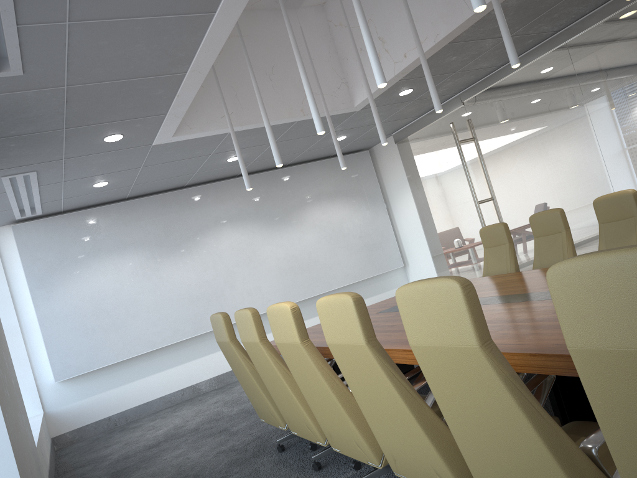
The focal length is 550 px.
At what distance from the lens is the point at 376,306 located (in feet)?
20.8

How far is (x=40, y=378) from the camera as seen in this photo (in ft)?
27.4

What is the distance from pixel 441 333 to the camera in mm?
2100

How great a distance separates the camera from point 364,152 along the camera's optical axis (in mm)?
11247

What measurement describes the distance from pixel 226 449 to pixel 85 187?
4161 millimetres

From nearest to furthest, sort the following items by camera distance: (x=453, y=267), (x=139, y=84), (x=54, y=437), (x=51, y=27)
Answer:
(x=51, y=27)
(x=139, y=84)
(x=54, y=437)
(x=453, y=267)

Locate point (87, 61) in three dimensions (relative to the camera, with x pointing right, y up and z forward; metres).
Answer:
(-1.72, 1.31, 4.10)

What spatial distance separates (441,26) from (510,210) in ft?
11.9

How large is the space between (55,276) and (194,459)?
169 inches

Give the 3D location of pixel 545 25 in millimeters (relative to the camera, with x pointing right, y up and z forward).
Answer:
(2727, 2563, 6617)

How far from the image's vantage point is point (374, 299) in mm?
11027

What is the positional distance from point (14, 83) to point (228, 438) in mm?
4111

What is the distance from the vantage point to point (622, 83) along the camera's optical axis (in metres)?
6.56

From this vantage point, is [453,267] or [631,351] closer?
[631,351]

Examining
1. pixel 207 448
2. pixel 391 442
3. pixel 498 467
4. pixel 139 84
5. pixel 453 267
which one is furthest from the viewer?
pixel 453 267

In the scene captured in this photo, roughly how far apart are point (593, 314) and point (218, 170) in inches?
320

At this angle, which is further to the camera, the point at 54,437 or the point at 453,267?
the point at 453,267

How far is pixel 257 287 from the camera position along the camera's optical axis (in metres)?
9.83

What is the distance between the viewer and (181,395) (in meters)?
9.17

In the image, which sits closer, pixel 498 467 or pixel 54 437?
pixel 498 467

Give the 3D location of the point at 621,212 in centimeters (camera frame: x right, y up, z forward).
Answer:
(278, 24, 506)

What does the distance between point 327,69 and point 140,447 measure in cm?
553

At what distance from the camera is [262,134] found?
303 inches
